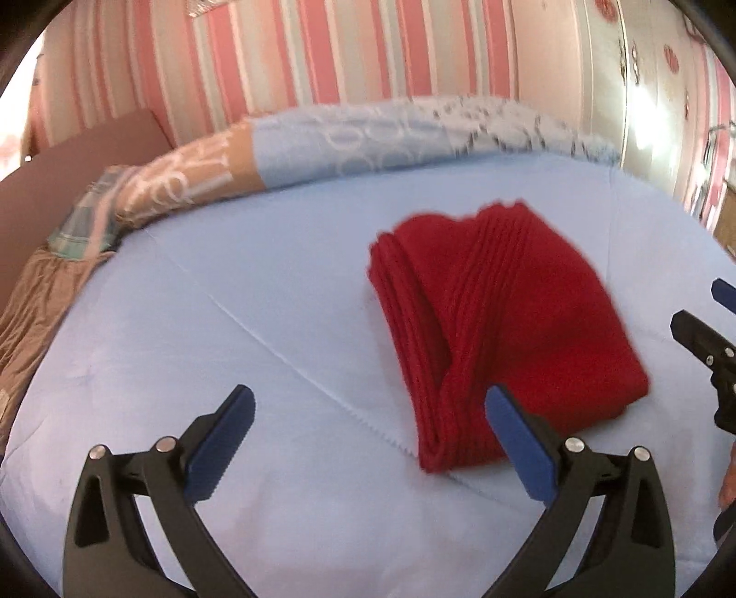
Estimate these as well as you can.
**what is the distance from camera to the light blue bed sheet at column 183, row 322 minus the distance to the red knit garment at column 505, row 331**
13.1 cm

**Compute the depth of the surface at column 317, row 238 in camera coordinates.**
42.6 cm

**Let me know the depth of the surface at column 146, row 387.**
23.8 cm

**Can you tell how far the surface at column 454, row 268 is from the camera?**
21.5 cm

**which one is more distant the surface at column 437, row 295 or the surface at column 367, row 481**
the surface at column 437, row 295

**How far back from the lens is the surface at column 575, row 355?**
16.4 cm

